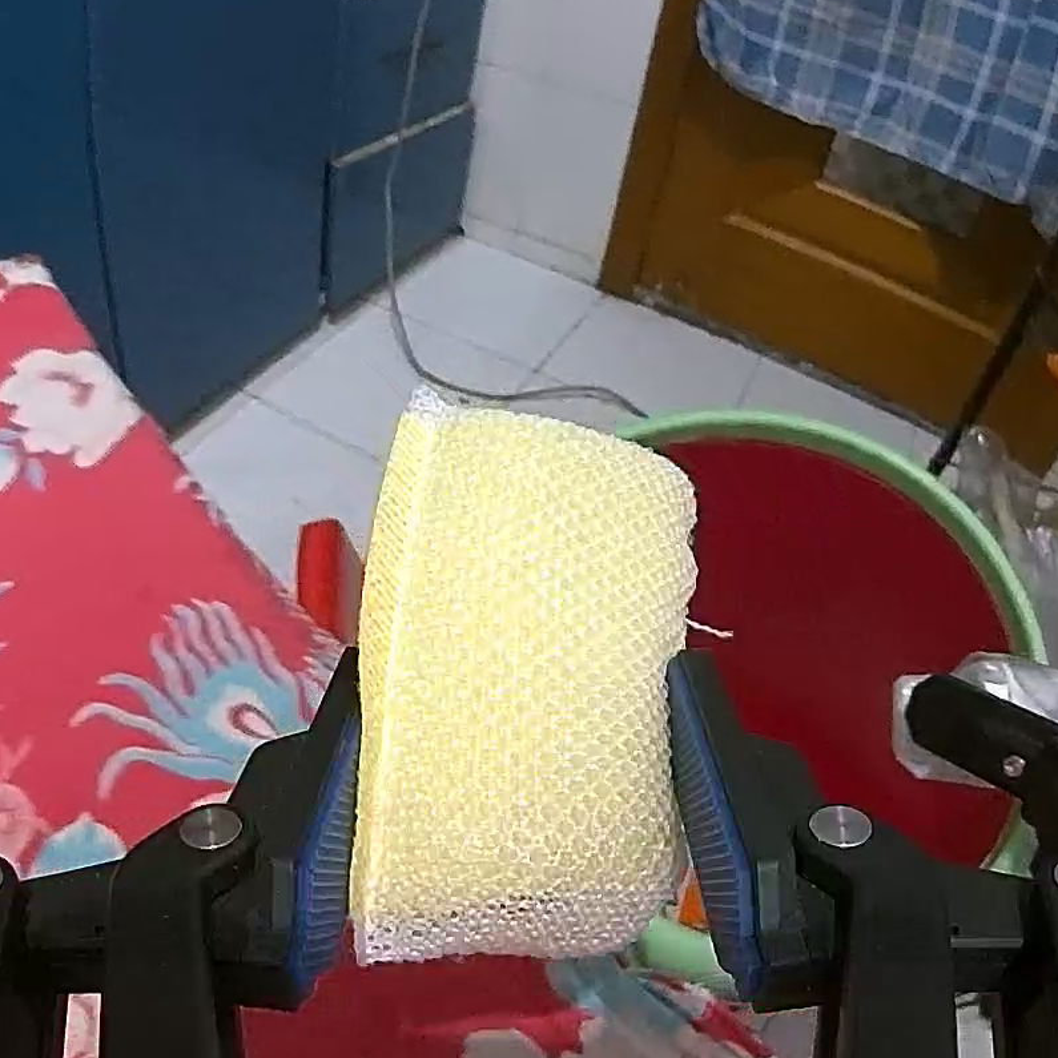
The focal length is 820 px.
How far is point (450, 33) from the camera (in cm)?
115.5
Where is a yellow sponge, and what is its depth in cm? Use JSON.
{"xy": [526, 595], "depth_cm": 11.5}
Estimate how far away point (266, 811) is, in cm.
8.3
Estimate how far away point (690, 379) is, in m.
1.29
